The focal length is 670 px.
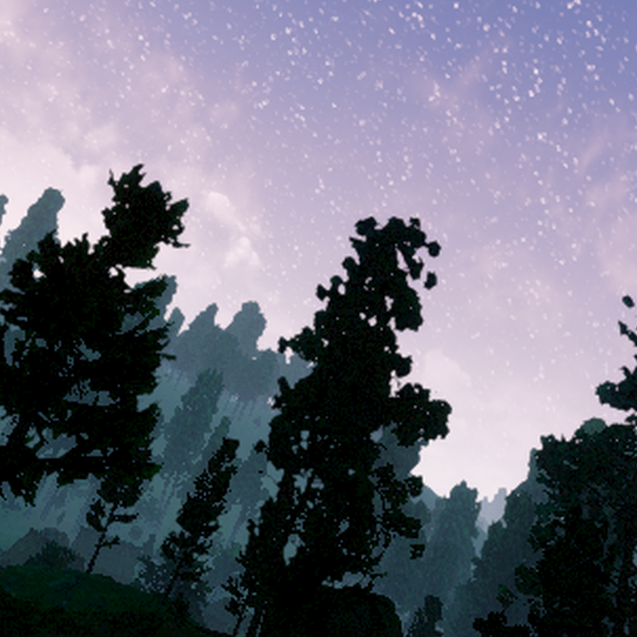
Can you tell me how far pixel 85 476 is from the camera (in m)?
15.3

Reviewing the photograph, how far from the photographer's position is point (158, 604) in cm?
6888

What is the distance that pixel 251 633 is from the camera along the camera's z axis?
5487 centimetres

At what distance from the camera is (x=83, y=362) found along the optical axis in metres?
16.5

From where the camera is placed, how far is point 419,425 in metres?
60.1

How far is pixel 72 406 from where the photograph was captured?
16526mm

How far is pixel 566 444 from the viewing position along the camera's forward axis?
73.4 meters
